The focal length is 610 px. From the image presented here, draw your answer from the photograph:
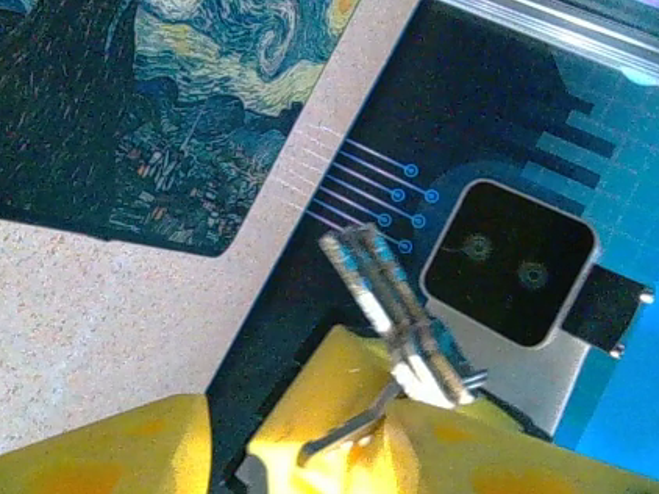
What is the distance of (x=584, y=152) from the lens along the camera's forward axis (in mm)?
773

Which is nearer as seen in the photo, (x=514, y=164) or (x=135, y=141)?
(x=135, y=141)

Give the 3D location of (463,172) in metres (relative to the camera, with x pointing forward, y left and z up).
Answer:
(0.792, -0.171, 0.096)

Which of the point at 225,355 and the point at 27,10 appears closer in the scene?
the point at 27,10

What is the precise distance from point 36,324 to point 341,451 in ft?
0.986

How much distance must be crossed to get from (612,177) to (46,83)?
2.450ft

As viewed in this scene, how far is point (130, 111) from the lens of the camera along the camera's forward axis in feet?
0.620

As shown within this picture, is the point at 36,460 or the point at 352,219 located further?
the point at 352,219

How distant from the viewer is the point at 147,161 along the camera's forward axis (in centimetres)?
21.2

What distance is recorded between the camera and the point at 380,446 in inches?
4.10

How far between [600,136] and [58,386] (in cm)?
67.8

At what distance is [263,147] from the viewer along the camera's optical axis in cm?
30.4

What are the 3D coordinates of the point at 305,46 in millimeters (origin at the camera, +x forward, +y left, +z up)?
(290, 12, 98)

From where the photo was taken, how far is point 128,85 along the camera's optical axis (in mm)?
181

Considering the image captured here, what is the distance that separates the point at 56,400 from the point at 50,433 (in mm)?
34

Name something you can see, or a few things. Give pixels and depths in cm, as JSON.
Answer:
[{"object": "painted box", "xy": [100, 35], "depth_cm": 15.9}]

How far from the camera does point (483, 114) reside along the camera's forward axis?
2.618 feet

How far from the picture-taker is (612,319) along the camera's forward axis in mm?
185
